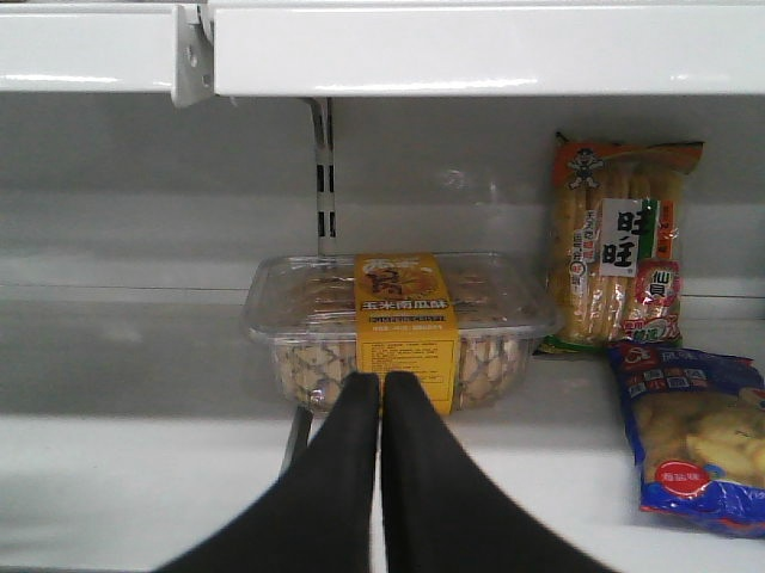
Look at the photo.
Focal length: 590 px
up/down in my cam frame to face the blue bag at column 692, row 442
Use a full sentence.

For the fingers to point right at the blue bag at column 692, row 442, the wrist-cam view says move down.

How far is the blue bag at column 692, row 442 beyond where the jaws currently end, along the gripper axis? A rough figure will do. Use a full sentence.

In the gripper's forward direction, the gap from the tips to the blue bag at column 692, row 442 measures 224 mm.

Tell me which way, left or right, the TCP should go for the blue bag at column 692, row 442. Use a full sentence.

Aligning the TCP with the blue bag at column 692, row 442 requires a shift to the right.

